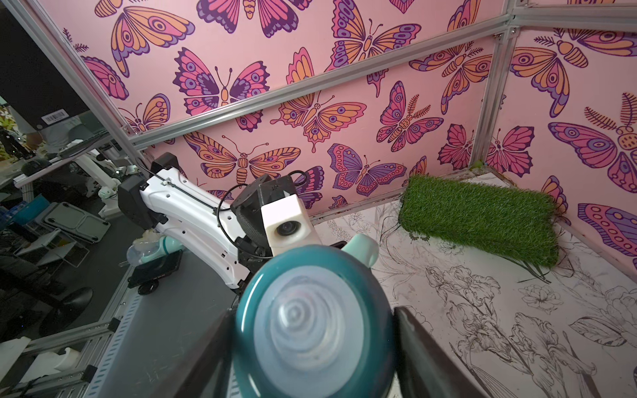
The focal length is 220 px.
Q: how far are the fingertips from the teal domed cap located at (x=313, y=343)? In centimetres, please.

2.4

